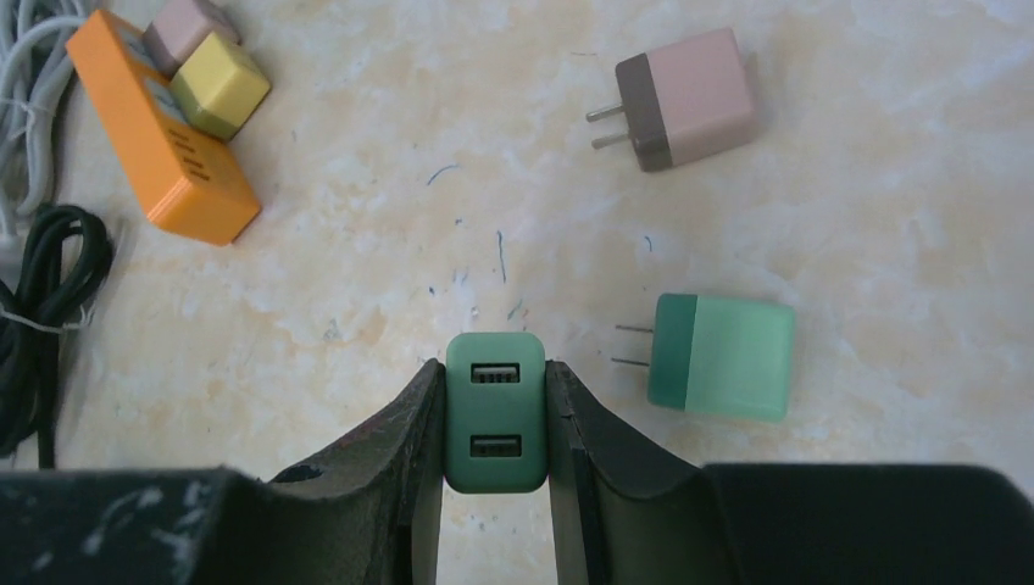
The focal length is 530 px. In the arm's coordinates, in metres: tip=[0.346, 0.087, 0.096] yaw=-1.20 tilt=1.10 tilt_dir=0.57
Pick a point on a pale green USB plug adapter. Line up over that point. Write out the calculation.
Pale green USB plug adapter: pixel (496, 457)
Spot straight below the gripper: (503, 368)
Gap right in the image ≈ 0.004 m
Gap up in the image ≈ -0.022 m
Image right, in the arm's axes = (cos(yaw), sin(yaw)) = (cos(-1.20), sin(-1.20)) = (0.362, -0.932)
Image up, in the arm's axes = (-sin(yaw), cos(yaw)) = (0.932, 0.362)
Move = gap right * image right + gap up * image up = 0.004 * (0.362, -0.932) + (-0.022) * (0.932, 0.362) = (-0.019, -0.012) m
Goal = tip + move = (0.346, 0.087) + (-0.019, -0.012) = (0.327, 0.075) m
Length of the move = sqrt((-0.019)^2 + (-0.012)^2) = 0.022 m
Already lined up (within 0.02 m)? 0.022 >= 0.02, so no
